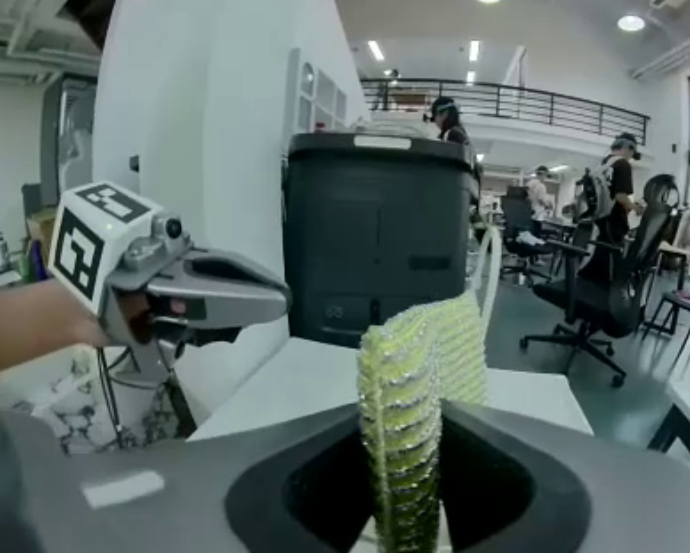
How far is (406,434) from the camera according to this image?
0.075 meters

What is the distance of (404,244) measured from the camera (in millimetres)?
672

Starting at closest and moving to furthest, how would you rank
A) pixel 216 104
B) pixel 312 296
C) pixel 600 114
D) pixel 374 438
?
pixel 374 438 < pixel 216 104 < pixel 312 296 < pixel 600 114

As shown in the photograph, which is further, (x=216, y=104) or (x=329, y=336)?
(x=329, y=336)

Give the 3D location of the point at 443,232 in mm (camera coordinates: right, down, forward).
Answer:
(252, -116, 654)

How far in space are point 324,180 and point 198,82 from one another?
0.349 meters

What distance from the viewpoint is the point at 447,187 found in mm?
622

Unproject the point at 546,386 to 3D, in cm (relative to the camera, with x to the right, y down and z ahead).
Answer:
(43.3, 25.7, 46.1)

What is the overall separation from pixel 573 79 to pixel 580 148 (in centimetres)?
142.2

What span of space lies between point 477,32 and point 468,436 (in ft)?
19.948

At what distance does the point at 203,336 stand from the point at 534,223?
3.310 m

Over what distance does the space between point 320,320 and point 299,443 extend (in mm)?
709

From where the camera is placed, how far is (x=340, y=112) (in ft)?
7.636

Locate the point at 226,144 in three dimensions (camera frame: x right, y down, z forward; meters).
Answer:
(-0.221, -0.231, 0.455)

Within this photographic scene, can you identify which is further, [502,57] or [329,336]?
[502,57]

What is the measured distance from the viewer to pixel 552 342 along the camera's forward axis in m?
1.327

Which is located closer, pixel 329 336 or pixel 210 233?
pixel 210 233

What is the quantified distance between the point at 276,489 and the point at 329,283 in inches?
26.89

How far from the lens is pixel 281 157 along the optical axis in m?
0.617

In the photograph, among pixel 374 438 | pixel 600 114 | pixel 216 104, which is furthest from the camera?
pixel 600 114

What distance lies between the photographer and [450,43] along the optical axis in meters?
3.805

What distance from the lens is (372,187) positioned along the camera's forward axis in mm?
640

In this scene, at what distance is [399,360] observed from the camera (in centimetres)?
7.7
